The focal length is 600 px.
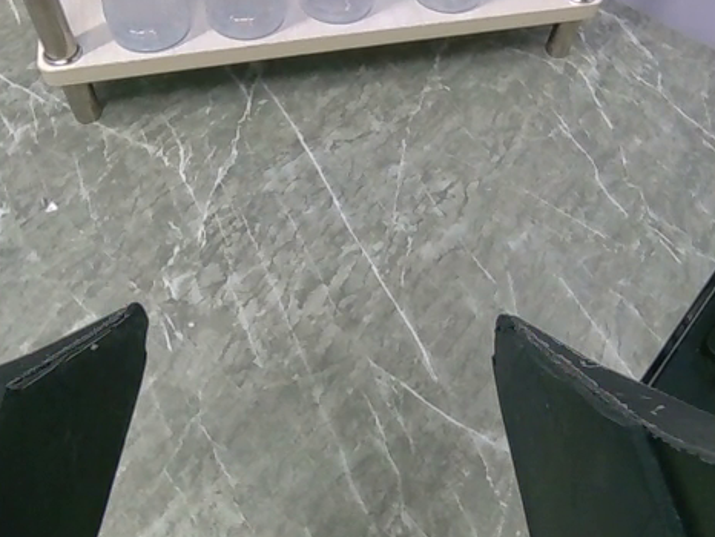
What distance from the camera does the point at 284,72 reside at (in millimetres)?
568

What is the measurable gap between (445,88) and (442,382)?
0.979ft

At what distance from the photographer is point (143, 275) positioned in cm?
44.1

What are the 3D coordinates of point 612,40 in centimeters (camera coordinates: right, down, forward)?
(26.9, -24.0, 63.0)

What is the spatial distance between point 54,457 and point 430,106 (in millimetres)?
504

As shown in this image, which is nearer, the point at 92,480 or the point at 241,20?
the point at 92,480

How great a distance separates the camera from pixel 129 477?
0.36 metres

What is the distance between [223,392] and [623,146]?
1.345ft

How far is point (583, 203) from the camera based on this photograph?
19.91 inches

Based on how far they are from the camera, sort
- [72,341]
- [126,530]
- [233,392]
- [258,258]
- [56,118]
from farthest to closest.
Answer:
[56,118]
[258,258]
[233,392]
[126,530]
[72,341]

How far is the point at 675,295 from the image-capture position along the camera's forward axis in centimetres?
46.3

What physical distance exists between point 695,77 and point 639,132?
0.387 feet

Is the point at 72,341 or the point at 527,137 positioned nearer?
the point at 72,341

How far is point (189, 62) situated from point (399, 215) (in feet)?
0.70

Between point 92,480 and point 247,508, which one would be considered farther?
point 247,508

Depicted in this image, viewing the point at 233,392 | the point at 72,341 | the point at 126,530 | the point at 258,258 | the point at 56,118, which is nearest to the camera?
the point at 72,341

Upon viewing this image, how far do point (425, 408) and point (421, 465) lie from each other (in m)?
0.04

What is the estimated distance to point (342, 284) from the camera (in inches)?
17.60

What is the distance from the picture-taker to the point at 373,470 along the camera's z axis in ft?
1.24

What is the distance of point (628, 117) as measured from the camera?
0.57 m

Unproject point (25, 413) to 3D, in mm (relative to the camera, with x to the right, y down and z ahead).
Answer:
(-52, 23, 92)

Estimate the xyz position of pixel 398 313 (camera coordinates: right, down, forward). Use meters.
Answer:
(0.029, 0.033, 0.437)

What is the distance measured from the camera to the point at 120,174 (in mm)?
490
